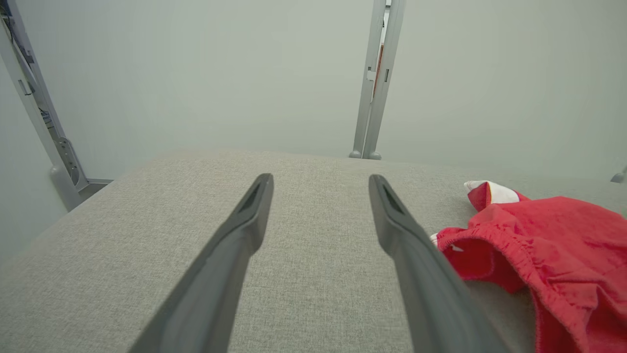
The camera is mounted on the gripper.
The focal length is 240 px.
Estimate the distance between the camera and the spot at pixel (495, 240). (Unit: centimeters) Tell me briefly.

19.1 cm from the camera.

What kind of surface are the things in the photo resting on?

A plain greyish-beige, textured surface

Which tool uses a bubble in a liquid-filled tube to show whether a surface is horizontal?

A spirit level

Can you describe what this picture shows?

Two dark gripper fingers reach over a greyish-beige surface, with a crumpled red and white cloth item to the right and pale walls with metal posts behind.

Tell me how far into the scene point (360, 29) sits, measured from the camera. (Unit: centimeters) Tell me briefly.

62.9 cm, roughly.

What's the depth of point (472, 30) in this frame? (Unit: centimeters) Tell me briefly.

Close to 61.7 cm.

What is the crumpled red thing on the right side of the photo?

A piece of fabric or clothing

